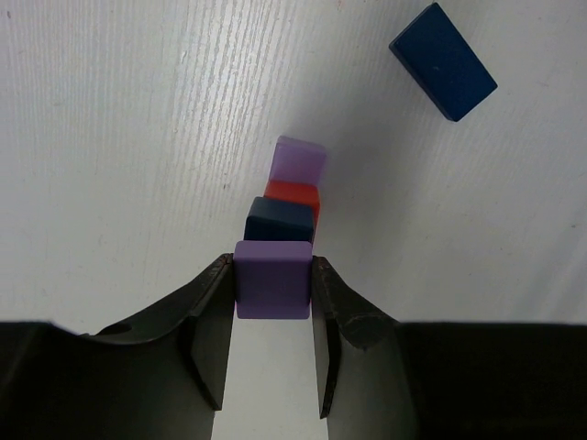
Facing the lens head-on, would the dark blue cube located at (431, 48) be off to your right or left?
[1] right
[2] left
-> 2
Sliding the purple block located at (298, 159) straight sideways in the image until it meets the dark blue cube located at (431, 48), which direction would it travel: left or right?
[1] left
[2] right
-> 2
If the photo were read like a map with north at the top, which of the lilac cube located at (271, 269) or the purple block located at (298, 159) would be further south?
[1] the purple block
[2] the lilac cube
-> 2
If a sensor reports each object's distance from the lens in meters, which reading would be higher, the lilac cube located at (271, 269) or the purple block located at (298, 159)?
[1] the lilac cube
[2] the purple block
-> 2
